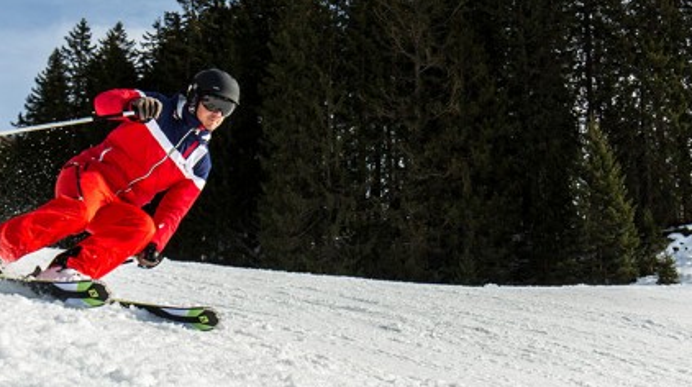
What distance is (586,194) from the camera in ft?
72.6

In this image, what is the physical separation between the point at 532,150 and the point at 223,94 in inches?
847

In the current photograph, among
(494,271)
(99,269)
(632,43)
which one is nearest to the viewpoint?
(99,269)

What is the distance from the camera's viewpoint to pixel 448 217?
23.1 metres

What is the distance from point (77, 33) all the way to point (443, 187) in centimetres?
2573

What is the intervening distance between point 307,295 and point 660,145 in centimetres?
2280

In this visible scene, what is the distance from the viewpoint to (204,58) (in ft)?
103

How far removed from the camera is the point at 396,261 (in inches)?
900

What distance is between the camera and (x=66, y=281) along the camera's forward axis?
458 cm

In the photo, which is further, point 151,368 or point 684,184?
point 684,184

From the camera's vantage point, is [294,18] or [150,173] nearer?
[150,173]

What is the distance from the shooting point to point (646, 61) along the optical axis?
2716cm

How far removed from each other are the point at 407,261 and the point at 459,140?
4204 millimetres

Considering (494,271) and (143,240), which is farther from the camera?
(494,271)

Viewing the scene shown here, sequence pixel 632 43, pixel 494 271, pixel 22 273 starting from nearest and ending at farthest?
1. pixel 22 273
2. pixel 494 271
3. pixel 632 43

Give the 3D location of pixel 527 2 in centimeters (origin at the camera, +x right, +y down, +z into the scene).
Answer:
(635, -677, 2756)

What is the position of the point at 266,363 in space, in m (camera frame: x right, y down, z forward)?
(-0.36, 0.75, 3.36)

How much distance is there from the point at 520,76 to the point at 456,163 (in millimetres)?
5366

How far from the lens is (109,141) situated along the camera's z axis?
5256 mm

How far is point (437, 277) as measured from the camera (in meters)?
23.1

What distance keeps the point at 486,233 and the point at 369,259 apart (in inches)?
142

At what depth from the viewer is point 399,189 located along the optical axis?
23.8m

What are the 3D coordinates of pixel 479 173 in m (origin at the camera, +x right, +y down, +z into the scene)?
(4.08, -0.64, 24.02)
